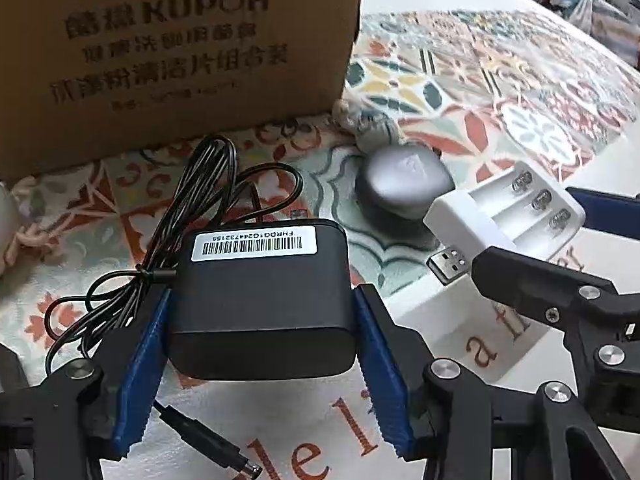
1. In a smallest-to-largest lineup, would putting the black power adapter after the cardboard box seen at column 149, row 30 be a mistake?
Yes.
2. When resizing the outline of the cardboard box seen at column 149, row 30 to match the black power adapter, would a scale factor above 1 be an error?
Yes.
3. Which direction, right or left, would you tug the cardboard box seen at column 149, row 30 to get it farther from the middle of the image?
Left.
4. Which side edge of the image, left or right, would the barrel plug reach if pushed sideways along the longest route out?
Right.
